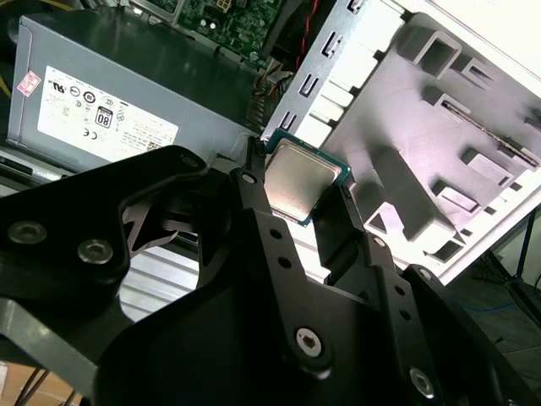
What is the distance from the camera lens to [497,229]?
0.436m

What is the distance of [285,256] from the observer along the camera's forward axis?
8.4 cm

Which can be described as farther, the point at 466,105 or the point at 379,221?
the point at 379,221

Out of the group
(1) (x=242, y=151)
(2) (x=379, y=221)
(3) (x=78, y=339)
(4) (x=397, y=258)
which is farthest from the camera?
(4) (x=397, y=258)

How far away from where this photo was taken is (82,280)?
0.205 feet

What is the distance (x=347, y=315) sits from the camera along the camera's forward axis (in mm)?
83

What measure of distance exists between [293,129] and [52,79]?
0.455 feet

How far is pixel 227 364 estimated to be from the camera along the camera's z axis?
62 mm

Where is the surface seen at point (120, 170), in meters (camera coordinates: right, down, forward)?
(-0.041, -0.009, 0.092)

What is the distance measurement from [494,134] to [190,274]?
0.369 meters

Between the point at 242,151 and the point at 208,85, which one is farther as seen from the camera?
the point at 208,85

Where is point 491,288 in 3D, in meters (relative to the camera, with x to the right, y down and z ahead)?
(1.144, 0.448, 1.703)

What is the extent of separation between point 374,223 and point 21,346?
365 mm

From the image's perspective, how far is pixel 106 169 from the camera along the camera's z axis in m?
0.090

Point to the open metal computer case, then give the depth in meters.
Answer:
(314, 80), 0.171 meters

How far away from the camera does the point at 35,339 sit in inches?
2.51

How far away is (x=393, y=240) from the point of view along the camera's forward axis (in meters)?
0.445

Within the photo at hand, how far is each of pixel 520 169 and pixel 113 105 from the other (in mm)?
421
